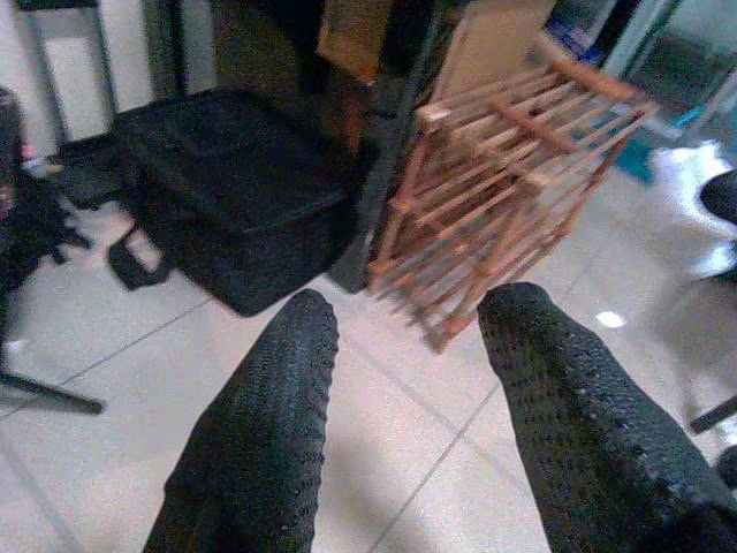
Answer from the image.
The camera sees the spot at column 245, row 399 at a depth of 2.6 in.
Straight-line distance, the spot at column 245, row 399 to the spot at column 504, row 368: 2.0 in.
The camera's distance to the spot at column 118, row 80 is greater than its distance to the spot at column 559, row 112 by 7.5 in.
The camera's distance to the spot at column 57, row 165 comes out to 38.8 in.
